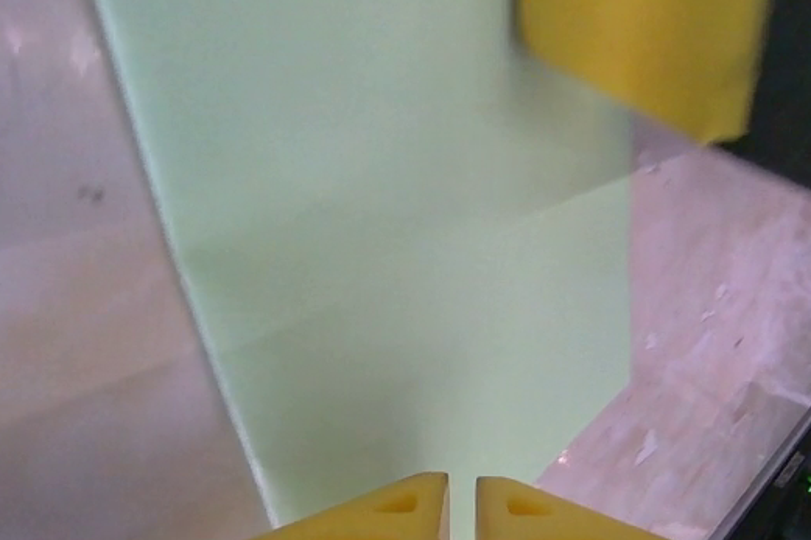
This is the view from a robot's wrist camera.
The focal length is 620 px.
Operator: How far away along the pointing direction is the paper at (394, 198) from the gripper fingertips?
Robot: Around 1.6 cm forward.
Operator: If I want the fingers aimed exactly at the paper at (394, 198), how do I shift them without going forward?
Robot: Move the gripper 1.0 cm left and 4.4 cm up.
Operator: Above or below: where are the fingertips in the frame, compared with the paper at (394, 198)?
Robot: The fingertips appear below the paper at (394, 198) in the frame.
